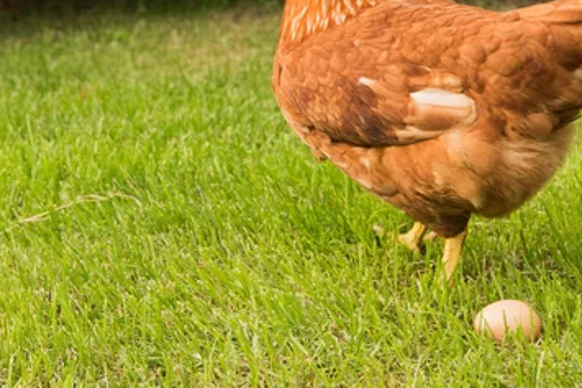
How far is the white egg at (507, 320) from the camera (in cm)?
260.4
